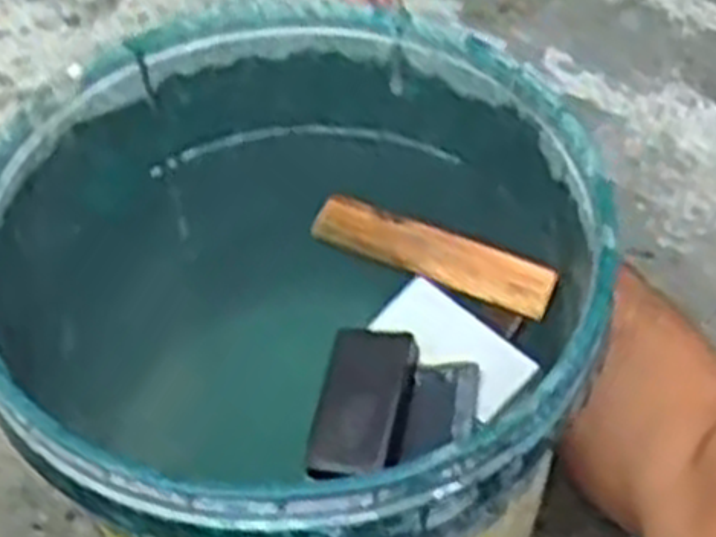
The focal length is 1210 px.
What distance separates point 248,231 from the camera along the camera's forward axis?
2.540ft

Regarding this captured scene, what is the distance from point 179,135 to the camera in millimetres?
718

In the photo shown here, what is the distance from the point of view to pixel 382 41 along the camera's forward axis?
672 millimetres

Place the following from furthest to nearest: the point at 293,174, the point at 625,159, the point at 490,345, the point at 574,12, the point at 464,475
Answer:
the point at 574,12, the point at 625,159, the point at 293,174, the point at 490,345, the point at 464,475

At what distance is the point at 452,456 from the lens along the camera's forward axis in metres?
0.487

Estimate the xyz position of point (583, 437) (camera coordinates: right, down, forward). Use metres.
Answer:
(0.137, 0.102, 0.723)

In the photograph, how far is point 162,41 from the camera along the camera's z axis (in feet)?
2.187

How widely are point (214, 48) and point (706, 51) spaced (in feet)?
1.999

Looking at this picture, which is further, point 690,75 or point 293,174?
point 690,75

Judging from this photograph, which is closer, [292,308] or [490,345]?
[490,345]

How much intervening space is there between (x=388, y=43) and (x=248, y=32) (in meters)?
0.077

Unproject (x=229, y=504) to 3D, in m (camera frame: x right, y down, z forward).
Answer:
(-0.052, 0.096, 0.491)

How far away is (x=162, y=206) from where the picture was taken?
743mm

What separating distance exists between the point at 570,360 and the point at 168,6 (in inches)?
31.96

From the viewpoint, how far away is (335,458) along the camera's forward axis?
0.572 metres

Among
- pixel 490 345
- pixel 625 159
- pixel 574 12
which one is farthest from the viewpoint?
pixel 574 12

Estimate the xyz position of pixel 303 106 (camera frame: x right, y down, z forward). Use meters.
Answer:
(-0.032, -0.095, 0.715)

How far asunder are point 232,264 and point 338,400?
22.8cm

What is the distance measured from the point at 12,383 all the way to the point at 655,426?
14.34 inches

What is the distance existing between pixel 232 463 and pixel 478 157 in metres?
0.296

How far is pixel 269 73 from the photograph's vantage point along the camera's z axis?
696mm

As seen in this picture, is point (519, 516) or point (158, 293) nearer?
point (519, 516)

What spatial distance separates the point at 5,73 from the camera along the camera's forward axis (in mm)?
1159
